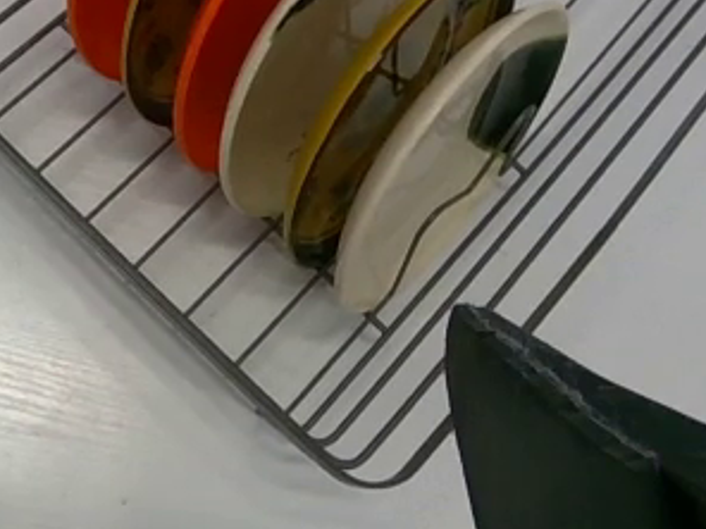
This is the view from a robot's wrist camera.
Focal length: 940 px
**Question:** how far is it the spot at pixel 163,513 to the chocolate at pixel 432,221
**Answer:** not in the image

**Question:** Need the closer of the cream plate at pixel 447,153 and the spot at pixel 223,249 to the camera.
**Answer:** the cream plate at pixel 447,153

**Question:** between the spot at pixel 640,327 and the spot at pixel 17,13 which is further from camera
**Answer:** the spot at pixel 640,327

**Question:** In this picture, how far from the camera is the spot at pixel 394,430?
**Answer:** 0.436 m

